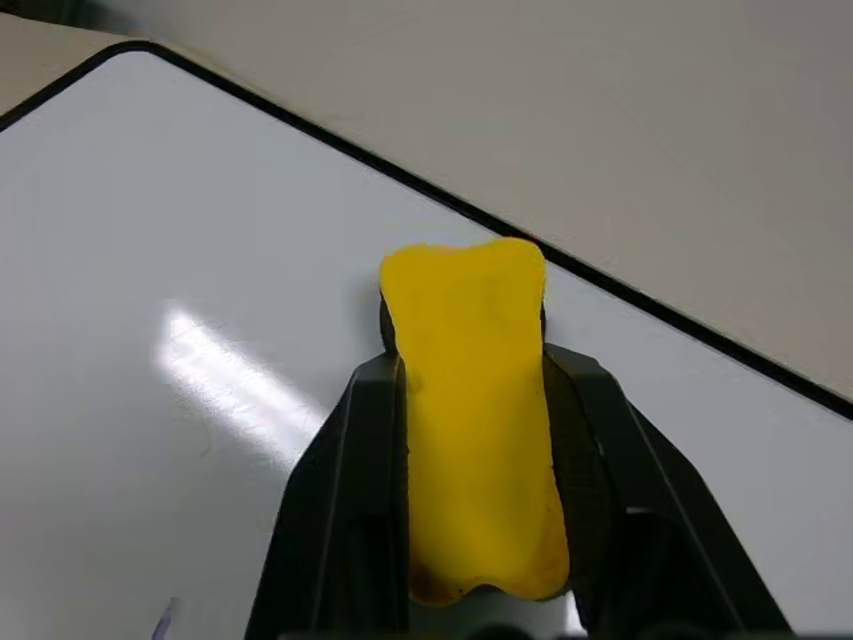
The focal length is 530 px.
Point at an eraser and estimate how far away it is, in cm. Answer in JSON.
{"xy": [477, 412], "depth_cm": 9.5}
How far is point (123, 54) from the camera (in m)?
0.155
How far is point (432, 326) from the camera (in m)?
0.101
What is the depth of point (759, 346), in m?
0.125
